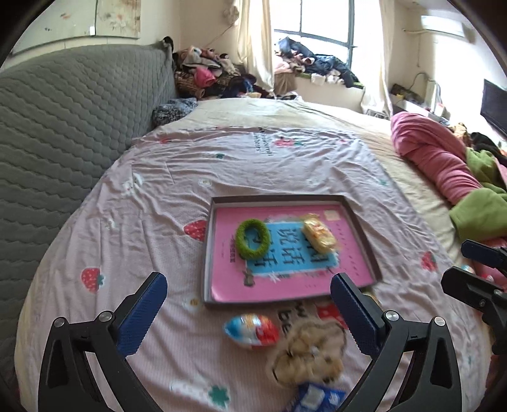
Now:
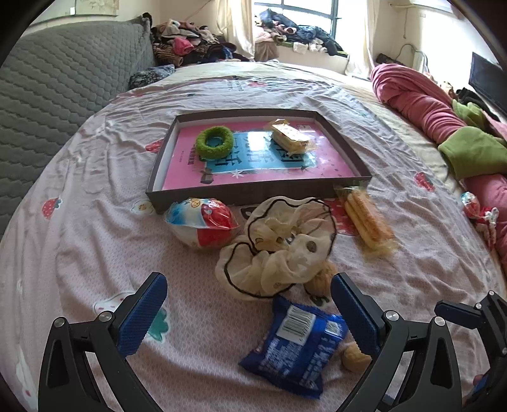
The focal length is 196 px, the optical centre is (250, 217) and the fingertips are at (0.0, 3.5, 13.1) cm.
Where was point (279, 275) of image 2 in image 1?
[306, 376]
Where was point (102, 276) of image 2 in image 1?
[170, 363]
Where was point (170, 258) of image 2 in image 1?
[226, 353]
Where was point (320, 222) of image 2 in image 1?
[336, 339]
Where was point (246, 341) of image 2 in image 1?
[280, 406]
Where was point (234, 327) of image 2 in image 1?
[273, 398]
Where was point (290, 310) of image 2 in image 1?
[309, 388]
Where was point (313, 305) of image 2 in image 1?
[323, 384]
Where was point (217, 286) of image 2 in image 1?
[262, 373]
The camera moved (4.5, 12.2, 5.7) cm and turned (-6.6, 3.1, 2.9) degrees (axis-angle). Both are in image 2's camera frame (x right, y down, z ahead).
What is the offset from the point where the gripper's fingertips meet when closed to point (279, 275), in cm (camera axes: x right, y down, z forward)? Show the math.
Same point in image 1: (306, 376)
Lens distortion: too large to triangulate
Depth ≈ 13.4 cm
Right of the camera = (x - centre x) · depth / focal length = (279 - 250) · 13.4 / 196 = 2.0 cm
Down from the camera = (y - centre y) · depth / focal length = (275 - 217) · 13.4 / 196 = 4.0 cm
From the fingertips = (right, down, depth) - fingertips = (2.0, 4.0, 13.4) - (0.0, 3.5, 13.1) = (2.0, 0.5, 0.3) cm
Between the fingers? maybe
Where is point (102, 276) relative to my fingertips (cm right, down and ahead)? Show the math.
Same point in image 1: (170, 363)
Lens distortion: too large to triangulate
Depth ≈ 15.9 cm
Right of the camera ≈ -15.9 cm
Down from the camera ≈ 6.3 cm
From the fingertips = (right, down, depth) - fingertips = (-15.9, 6.3, 15.9) - (0.0, 3.5, 13.1) = (-15.9, 2.8, 2.8) cm
Between the fingers? no
